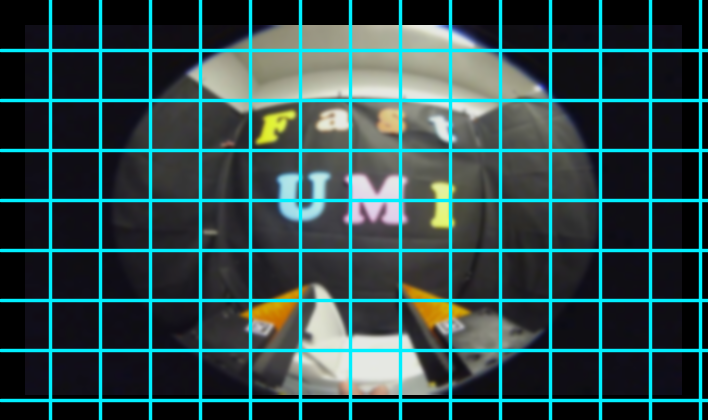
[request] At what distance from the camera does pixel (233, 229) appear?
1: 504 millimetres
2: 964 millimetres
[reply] 2
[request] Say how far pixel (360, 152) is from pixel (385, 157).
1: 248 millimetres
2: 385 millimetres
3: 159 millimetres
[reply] 3
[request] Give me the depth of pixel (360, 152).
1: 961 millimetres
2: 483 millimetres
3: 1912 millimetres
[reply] 1
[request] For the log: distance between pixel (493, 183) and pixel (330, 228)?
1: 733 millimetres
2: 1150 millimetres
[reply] 2
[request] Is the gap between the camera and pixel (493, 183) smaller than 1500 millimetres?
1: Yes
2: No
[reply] 1
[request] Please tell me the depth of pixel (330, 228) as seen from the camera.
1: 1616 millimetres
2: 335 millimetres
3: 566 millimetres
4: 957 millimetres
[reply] 4
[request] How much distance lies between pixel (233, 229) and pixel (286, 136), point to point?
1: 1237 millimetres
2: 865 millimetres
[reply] 2
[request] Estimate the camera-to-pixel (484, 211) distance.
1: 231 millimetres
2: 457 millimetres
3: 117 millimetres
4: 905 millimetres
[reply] 4
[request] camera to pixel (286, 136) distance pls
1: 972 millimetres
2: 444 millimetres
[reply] 1
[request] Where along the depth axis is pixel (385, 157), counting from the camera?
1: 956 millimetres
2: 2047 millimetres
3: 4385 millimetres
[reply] 1
